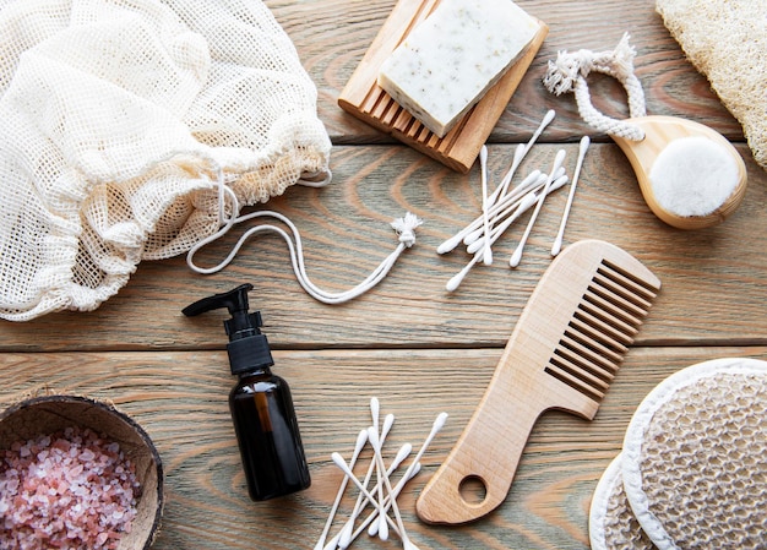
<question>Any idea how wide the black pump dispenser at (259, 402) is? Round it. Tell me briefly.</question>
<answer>It measures about 3cm.</answer>
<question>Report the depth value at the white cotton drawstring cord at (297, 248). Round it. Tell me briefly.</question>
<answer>67cm, roughly.</answer>
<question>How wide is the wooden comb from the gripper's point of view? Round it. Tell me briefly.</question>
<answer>About 6cm.</answer>
